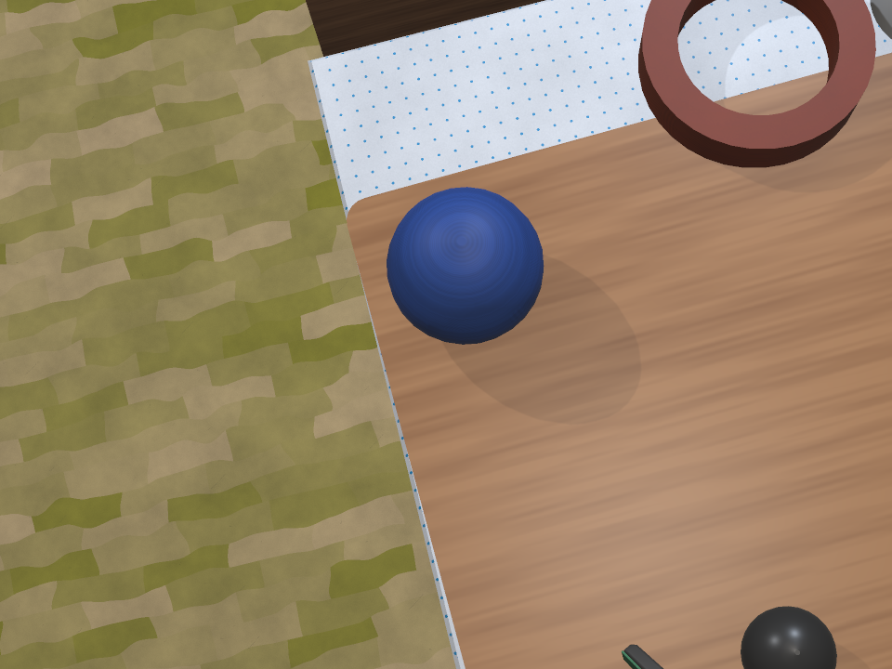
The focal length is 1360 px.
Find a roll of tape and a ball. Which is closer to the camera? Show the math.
Roll of tape: pixel (749, 131), depth: about 63.7 cm
Ball: pixel (788, 641), depth: about 56.4 cm
Comparison: 56.4 < 63.7
Answer: ball
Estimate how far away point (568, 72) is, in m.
0.68
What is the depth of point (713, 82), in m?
0.67
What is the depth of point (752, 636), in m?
0.57
